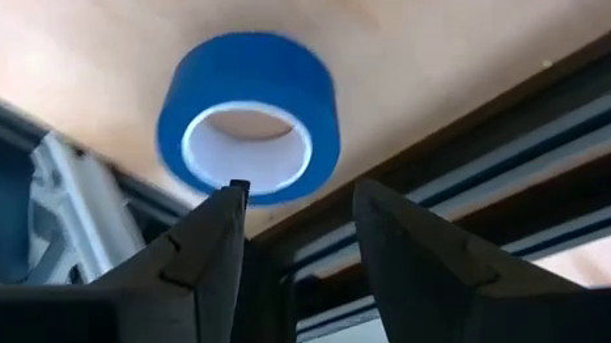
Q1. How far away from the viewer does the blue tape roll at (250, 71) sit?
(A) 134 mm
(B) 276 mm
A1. (A)

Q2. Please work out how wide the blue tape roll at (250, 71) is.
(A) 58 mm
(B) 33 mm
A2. (A)

